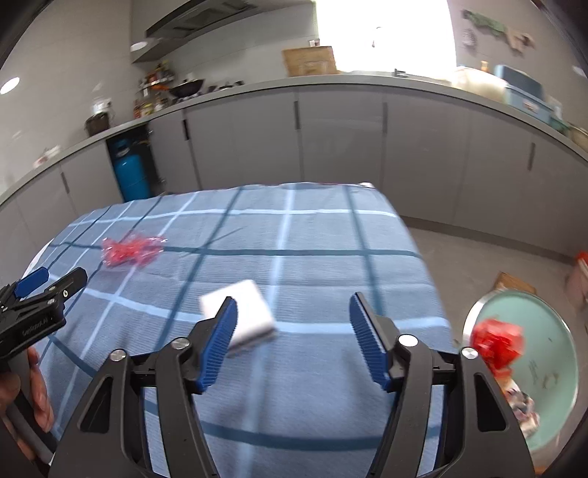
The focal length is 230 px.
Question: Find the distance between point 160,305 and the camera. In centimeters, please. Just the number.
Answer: 21.9

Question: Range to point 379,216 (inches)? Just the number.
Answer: 13.1

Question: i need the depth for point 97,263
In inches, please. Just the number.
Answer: 11.5

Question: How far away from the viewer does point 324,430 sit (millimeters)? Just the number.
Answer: 115

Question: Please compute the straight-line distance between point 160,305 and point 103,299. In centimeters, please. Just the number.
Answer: 11.0

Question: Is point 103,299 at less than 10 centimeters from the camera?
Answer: no

